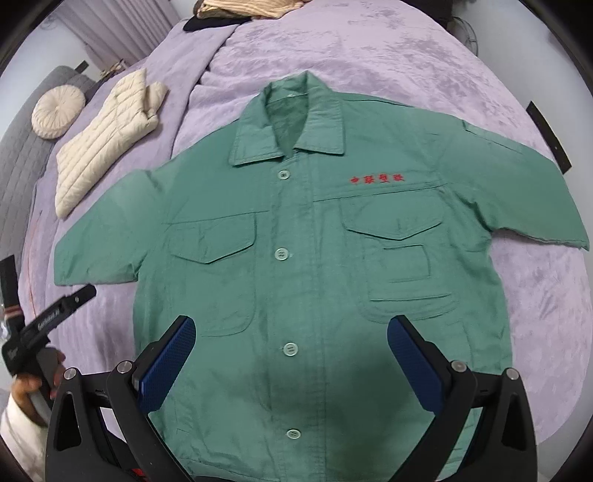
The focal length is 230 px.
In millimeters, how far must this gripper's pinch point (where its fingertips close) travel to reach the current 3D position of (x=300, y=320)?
126

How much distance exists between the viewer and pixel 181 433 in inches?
9.23

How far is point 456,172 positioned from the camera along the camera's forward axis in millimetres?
256

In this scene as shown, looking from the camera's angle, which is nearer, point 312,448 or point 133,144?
point 312,448

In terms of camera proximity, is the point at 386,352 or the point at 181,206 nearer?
the point at 386,352

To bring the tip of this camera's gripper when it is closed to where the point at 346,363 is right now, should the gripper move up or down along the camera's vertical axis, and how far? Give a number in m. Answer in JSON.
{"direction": "down", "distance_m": 0.081}

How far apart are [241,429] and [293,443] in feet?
0.213

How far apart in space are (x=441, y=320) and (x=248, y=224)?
0.274 m

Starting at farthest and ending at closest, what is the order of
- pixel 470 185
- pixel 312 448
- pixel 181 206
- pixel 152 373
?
pixel 181 206 > pixel 470 185 > pixel 312 448 > pixel 152 373

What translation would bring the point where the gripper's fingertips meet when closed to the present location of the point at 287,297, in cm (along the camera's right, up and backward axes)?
(-0.5, -1.4, -13.2)

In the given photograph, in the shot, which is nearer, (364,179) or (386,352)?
(386,352)

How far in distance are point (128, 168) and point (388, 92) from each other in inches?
20.98

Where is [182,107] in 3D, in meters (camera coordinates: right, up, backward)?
(-0.250, 0.341, -0.408)

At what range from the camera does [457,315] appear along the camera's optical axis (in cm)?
20.8

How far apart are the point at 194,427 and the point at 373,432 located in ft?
0.759

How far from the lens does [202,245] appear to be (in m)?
0.303

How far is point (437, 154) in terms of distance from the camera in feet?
0.884

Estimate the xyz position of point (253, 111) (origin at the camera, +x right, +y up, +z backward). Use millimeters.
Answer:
(-63, 242, -329)

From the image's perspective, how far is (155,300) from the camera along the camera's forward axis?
29.0cm

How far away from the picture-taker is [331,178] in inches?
11.72

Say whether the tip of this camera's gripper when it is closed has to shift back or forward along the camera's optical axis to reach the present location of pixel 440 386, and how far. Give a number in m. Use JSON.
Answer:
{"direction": "back", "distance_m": 0.072}

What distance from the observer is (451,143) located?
0.863 ft

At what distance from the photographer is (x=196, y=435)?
8.71 inches

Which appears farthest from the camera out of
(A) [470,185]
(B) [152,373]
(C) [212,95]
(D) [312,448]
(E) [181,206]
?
(C) [212,95]

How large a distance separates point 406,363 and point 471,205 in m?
0.275

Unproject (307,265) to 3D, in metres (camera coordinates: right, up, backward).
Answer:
(0.021, -0.014, -0.270)

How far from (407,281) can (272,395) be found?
0.661 feet
